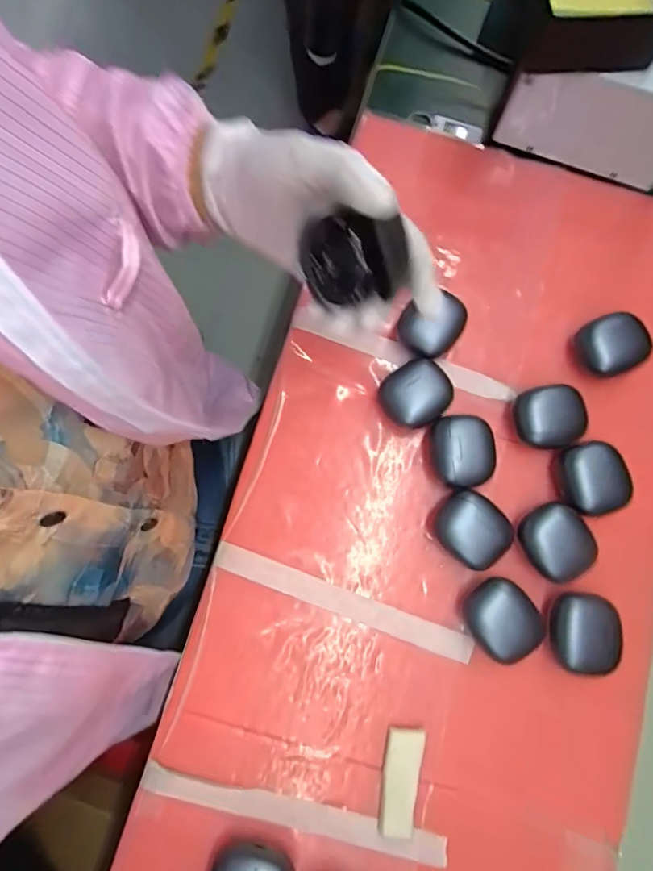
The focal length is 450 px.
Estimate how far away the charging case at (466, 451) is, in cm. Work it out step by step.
Opposite edges: (462, 415), (462, 489)
Real span ≈ 5.9 cm
Span in the image = 489 - 415 = 74 px
Depth = focal length × real span / span in the image = 450 × 5.9 / 74 = 35.9 cm
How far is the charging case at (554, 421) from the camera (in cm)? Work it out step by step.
Opposite edges: (512, 417), (587, 417)
Real span ≈ 6.2 cm
Span in the image = 587 - 512 = 75 px
Depth = focal length × real span / span in the image = 450 × 6.2 / 75 = 37.2 cm
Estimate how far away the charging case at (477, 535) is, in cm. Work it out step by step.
Opposite edges: (443, 501), (500, 558)
Real span ≈ 6.3 cm
Span in the image = √((500 - 443)² + (558 - 501)²) = 81 px
Depth = focal length × real span / span in the image = 450 × 6.3 / 81 = 35.0 cm
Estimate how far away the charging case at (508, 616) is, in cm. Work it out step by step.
Opposite edges: (477, 585), (527, 655)
Real span ≈ 6.5 cm
Span in the image = √((527 - 477)² + (655 - 585)²) = 86 px
Depth = focal length × real span / span in the image = 450 × 6.5 / 86 = 34.0 cm
